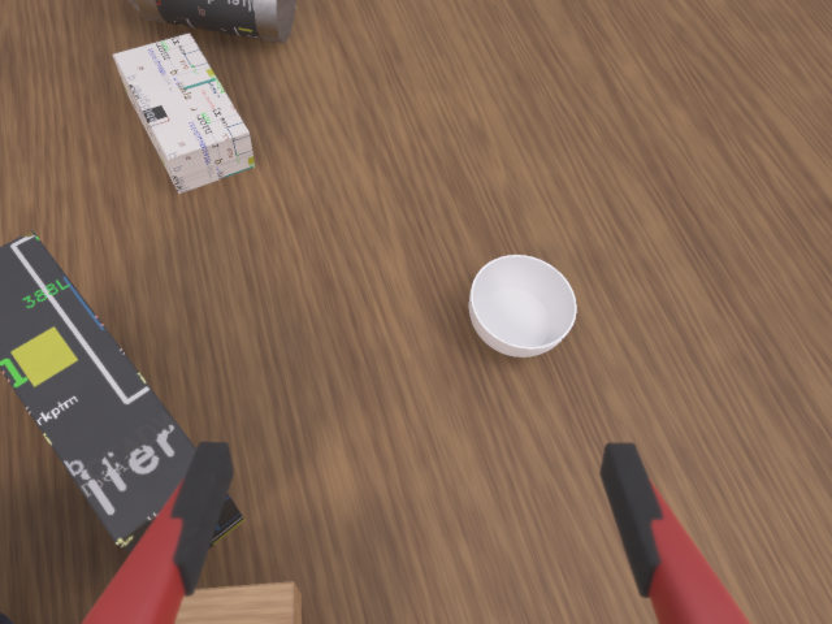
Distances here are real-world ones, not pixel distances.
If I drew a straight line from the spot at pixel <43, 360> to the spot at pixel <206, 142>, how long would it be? 18.5 centimeters
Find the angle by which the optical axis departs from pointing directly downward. 29°
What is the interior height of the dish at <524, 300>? 2.5 centimeters
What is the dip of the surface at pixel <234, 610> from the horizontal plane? 0°
